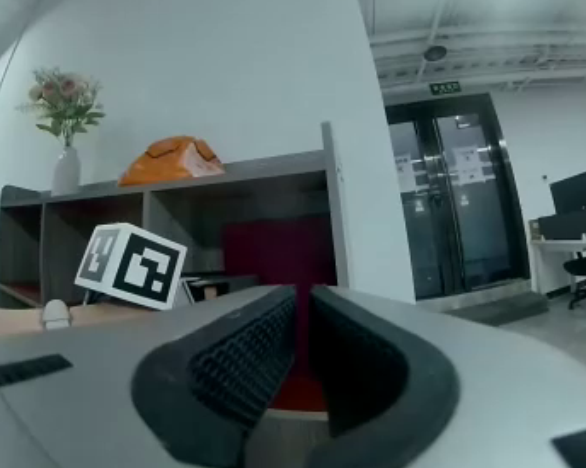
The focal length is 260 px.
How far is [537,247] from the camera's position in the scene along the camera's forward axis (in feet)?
7.786

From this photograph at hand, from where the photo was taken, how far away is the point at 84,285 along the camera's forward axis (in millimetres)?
207

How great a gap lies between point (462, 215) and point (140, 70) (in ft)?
11.134

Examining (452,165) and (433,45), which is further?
(452,165)

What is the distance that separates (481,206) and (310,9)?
10.753 ft

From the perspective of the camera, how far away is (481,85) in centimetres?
246.7

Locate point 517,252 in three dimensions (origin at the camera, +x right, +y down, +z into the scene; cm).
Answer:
(271.5, 39.9, 261.5)

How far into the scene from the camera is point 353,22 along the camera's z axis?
388 mm

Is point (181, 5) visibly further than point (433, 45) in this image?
No

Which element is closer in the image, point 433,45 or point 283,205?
point 283,205

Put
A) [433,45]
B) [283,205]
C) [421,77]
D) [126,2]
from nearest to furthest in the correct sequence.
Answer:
[283,205]
[126,2]
[433,45]
[421,77]

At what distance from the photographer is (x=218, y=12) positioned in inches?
18.42

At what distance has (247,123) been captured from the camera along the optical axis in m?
0.444

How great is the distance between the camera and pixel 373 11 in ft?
4.678

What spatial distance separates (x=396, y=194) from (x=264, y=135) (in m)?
0.250

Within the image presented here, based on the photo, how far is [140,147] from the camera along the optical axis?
1.675 ft

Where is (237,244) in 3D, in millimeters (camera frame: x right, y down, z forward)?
(-83, 17, 391)

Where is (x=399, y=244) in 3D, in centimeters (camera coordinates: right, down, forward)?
(16.1, 2.0, 38.2)

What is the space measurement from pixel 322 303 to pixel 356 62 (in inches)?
17.92

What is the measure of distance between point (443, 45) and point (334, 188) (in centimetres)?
252.5

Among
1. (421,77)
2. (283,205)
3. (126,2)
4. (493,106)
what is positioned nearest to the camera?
(283,205)

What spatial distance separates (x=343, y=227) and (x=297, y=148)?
0.208 meters

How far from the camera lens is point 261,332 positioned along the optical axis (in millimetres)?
96
